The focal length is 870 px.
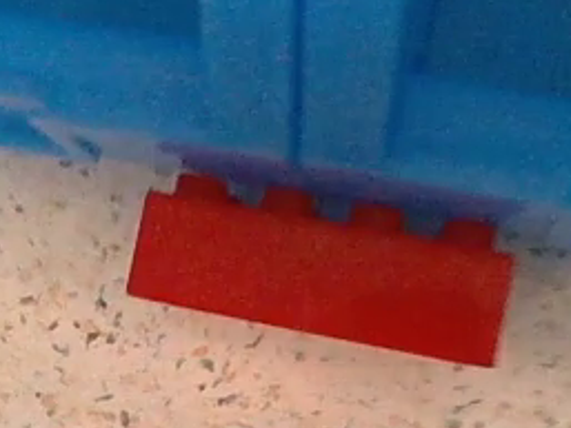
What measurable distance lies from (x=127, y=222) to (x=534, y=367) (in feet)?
0.29

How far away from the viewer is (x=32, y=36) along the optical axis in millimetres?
134

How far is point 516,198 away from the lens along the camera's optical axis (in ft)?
0.42

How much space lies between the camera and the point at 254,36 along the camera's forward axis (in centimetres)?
11.2

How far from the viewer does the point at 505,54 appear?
0.585 feet

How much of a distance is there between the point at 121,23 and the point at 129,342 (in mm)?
68

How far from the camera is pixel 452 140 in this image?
12.5cm

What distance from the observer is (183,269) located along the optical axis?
0.15 metres

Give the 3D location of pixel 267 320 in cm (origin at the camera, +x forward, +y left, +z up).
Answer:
(15.0, 0.3, -1.9)

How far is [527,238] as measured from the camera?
173 millimetres

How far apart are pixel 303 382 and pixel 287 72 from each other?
79 mm

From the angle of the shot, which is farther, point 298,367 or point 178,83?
point 298,367

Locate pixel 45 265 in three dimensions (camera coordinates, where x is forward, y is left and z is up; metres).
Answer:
(0.185, 0.052, -0.011)

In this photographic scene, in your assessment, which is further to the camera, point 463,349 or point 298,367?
point 298,367

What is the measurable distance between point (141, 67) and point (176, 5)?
6.1 cm

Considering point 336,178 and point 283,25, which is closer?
point 283,25

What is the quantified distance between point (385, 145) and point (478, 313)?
38mm

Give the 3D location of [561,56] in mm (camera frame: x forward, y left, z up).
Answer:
(177, -53, 30)

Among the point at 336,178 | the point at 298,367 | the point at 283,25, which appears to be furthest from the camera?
the point at 298,367

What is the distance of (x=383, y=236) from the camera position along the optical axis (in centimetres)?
14.8

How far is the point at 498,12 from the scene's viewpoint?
0.18 m

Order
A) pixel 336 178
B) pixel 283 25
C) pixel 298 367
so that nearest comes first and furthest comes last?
pixel 283 25, pixel 336 178, pixel 298 367

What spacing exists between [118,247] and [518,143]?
0.09 meters
